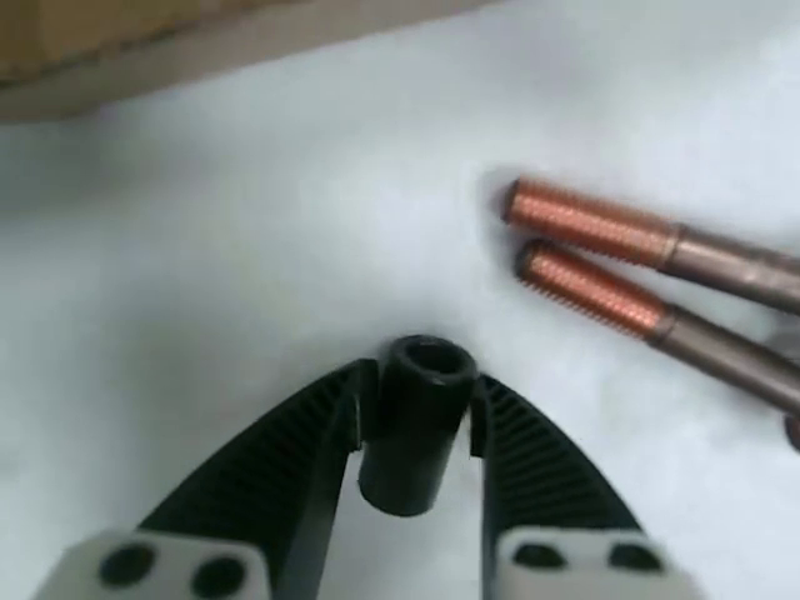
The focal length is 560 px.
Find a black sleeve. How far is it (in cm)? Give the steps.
Location: (415, 438)
Endpoints: (371, 413), (454, 437)
Span in the image = √((454 - 371)² + (437 - 413)²) = 86 px
Real span ≈ 1.8 cm
Depth = focal length × real span / span in the image = 560 × 1.8 / 86 = 11.7 cm
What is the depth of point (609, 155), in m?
0.099
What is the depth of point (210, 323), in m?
0.117
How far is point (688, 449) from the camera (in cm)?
12.1
